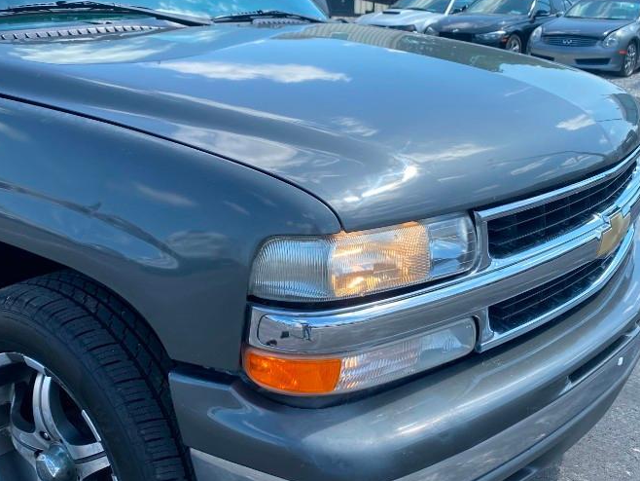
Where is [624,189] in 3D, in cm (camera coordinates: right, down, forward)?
(94, -16, 248)

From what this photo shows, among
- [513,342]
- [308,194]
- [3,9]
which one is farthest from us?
[3,9]

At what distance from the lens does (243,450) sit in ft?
5.33

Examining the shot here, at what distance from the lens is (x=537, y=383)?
6.17ft

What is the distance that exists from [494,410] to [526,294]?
1.14 ft

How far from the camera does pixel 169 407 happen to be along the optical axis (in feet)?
5.82

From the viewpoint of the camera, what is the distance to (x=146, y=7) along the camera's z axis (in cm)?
290

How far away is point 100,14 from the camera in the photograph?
275cm

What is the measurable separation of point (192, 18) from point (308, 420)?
1810 millimetres

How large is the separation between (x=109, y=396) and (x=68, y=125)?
63 centimetres

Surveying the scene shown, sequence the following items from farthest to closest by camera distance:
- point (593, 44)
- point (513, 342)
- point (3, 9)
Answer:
point (593, 44), point (3, 9), point (513, 342)

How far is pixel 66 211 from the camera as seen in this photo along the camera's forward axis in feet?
5.93

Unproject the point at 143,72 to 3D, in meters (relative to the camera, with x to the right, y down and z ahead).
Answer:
(-0.46, -0.44, 2.12)

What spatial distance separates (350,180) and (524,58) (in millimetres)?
1459

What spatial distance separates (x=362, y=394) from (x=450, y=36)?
13590 millimetres

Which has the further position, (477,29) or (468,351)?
(477,29)

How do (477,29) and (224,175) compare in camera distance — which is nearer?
(224,175)

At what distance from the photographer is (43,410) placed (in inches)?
83.0

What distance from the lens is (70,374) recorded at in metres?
1.82

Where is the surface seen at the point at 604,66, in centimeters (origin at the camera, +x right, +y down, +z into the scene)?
(496, -303, 1402)

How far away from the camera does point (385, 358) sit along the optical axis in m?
1.68

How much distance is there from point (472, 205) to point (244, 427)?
69 centimetres

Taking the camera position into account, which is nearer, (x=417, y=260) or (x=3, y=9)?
(x=417, y=260)
